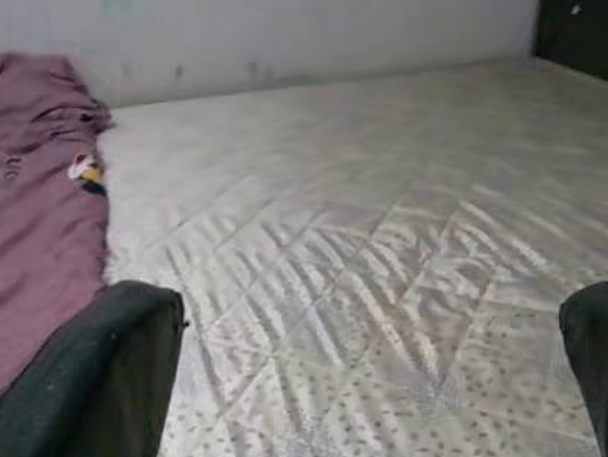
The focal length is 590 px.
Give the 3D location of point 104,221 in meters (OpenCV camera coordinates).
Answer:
(-0.303, -0.009, 0.912)

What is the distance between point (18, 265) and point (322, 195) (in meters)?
0.459

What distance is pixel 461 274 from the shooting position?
76.0 cm

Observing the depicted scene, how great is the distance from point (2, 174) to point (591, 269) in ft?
3.055

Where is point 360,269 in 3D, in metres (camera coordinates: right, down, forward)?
(0.076, 0.055, 0.781)

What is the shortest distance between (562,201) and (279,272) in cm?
48.3

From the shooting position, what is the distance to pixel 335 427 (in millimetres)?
550

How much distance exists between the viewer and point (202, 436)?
0.550 m

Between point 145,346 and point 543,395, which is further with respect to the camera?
point 543,395

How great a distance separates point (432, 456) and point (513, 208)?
50.8cm

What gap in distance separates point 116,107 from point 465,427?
1.152m

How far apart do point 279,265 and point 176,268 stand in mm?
139

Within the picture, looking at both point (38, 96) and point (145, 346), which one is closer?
point (145, 346)

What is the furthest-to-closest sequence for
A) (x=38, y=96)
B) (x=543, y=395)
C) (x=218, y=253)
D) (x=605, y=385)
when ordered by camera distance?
(x=38, y=96) > (x=218, y=253) > (x=543, y=395) > (x=605, y=385)

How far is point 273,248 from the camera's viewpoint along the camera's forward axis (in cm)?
83.8

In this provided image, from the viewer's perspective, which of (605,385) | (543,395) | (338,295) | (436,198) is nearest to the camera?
(605,385)

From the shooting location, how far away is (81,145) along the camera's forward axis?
111.3cm

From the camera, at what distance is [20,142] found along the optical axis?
1102 mm

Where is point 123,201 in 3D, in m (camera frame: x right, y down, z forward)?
(-0.296, -0.043, 0.985)

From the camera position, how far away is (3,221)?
2.890 feet

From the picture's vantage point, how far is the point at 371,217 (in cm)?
90.2

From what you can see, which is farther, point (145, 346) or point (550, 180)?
point (550, 180)

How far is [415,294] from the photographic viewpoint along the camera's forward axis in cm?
72.7
